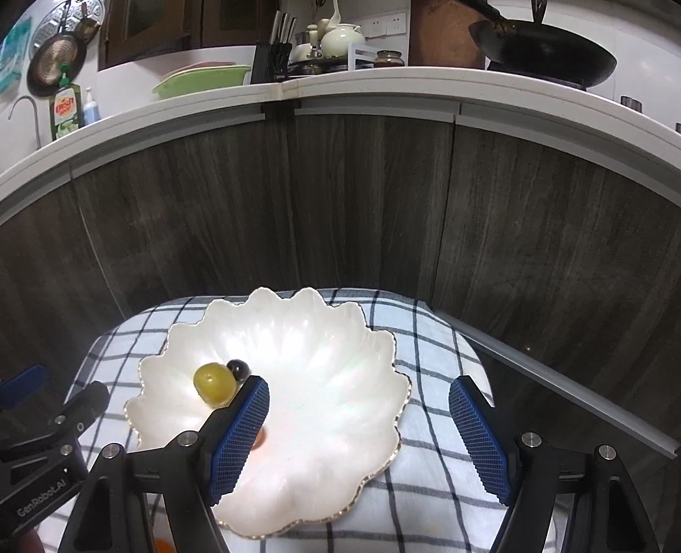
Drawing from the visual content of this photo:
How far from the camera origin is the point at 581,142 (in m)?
0.220

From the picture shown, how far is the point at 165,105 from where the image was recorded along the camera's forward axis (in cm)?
36.8

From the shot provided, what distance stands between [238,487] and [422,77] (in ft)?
1.674

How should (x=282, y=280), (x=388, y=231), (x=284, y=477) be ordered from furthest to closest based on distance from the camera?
(x=282, y=280)
(x=388, y=231)
(x=284, y=477)

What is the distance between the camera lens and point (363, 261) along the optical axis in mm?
580

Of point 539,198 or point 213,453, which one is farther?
point 539,198

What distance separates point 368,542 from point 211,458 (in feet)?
0.688

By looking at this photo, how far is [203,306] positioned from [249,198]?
10.28 inches

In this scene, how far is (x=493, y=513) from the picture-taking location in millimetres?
169

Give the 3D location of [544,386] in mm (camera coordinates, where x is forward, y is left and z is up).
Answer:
(368, -331, -175)

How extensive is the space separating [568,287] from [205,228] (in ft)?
2.064

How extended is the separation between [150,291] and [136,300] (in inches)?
1.37

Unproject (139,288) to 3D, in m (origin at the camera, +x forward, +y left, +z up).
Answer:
(0.476, 0.394, -0.016)

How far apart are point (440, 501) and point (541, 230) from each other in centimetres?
32.8

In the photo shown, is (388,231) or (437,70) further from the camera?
(388,231)

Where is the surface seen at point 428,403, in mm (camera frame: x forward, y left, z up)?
(288, -95, -137)

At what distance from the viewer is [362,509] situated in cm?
19.8

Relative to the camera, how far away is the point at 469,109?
30.8cm

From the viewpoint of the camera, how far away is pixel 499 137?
0.297 metres

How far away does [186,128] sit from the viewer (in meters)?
0.432

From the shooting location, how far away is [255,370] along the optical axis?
0.337 metres

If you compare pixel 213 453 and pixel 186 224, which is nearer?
pixel 213 453

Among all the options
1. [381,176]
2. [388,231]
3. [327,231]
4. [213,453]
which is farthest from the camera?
[327,231]
